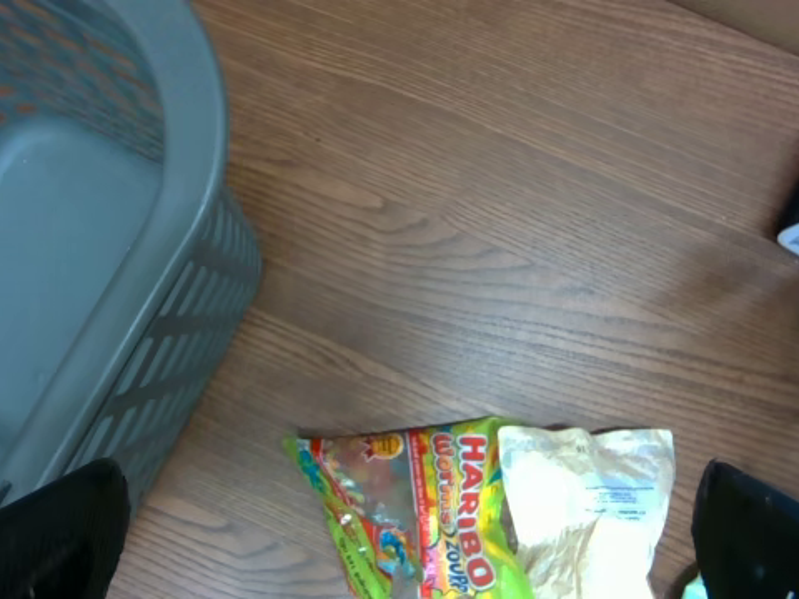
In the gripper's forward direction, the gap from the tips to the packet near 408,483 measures 221 mm.
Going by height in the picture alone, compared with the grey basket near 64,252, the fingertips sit lower.
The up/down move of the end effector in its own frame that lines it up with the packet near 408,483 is 216 mm down.
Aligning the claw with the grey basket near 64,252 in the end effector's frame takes 278 mm to the left and 82 mm down.
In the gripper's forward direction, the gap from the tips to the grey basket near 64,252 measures 335 mm.
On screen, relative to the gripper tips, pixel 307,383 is higher.
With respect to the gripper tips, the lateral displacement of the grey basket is 278 mm to the left.
